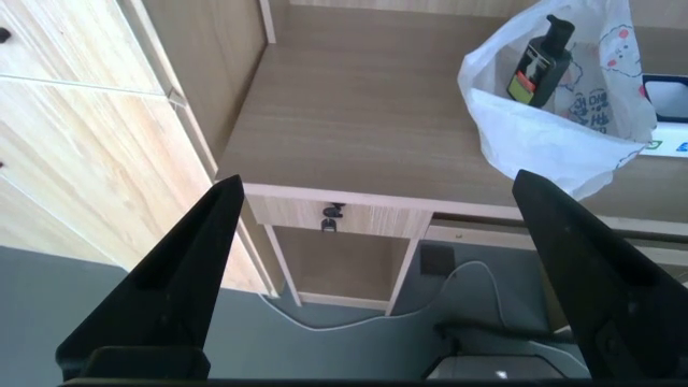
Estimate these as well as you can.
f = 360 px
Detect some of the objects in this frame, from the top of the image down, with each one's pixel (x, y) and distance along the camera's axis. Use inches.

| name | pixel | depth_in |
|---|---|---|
| light wooden cabinet | [91, 43] | 15.3 |
| black pump bottle | [545, 59] | 20.2 |
| white plastic bag | [600, 116] | 21.1 |
| light wooden cabinet | [118, 170] | 23.7 |
| light wooden cabinet | [24, 224] | 37.8 |

